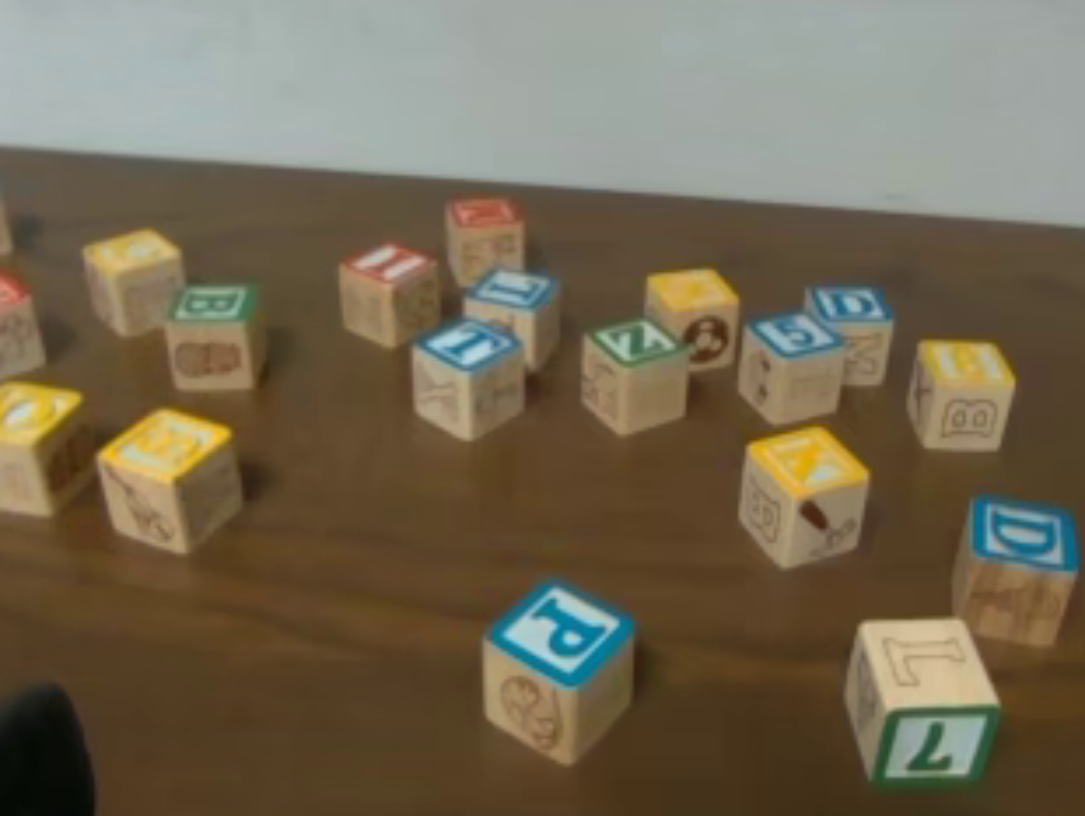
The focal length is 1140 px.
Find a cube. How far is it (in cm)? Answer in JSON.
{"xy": [565, 639], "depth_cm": 29.3}
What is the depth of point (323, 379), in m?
0.446
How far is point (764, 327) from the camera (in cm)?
43.9
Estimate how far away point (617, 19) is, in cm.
57.7
